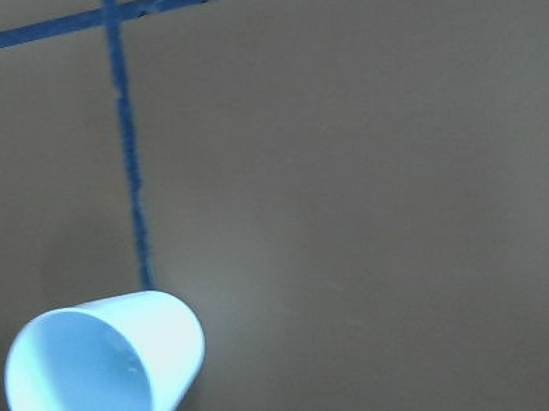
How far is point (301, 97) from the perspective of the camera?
31.9 centimetres

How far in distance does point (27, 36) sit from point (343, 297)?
237 mm

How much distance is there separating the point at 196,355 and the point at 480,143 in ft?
0.590

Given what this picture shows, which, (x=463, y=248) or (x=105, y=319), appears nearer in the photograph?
(x=105, y=319)

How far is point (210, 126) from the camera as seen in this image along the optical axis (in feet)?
1.094

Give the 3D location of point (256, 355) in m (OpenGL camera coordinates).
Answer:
(-0.010, -0.081, -0.338)

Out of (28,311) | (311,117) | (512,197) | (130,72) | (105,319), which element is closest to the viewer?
(105,319)

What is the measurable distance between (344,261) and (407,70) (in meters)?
0.100

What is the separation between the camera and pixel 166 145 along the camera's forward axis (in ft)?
1.119

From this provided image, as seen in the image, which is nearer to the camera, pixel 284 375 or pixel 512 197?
pixel 512 197

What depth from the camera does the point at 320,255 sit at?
12.77 inches

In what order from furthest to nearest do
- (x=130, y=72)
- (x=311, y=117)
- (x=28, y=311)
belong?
(x=28, y=311), (x=130, y=72), (x=311, y=117)

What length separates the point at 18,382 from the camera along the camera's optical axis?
286 millimetres

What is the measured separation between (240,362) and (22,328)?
0.142 m

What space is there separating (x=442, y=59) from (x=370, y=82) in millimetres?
35

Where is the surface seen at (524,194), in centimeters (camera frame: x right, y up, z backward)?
(11.6, 0.5, -29.7)

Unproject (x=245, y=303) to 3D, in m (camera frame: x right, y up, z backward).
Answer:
(-0.016, -0.053, -0.337)

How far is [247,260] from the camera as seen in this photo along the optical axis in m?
0.335

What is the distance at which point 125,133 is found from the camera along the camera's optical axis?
0.347 metres

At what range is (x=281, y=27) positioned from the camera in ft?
1.046

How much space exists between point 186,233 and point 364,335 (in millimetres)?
109

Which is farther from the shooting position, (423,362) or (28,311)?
(28,311)

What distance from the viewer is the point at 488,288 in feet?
1.000
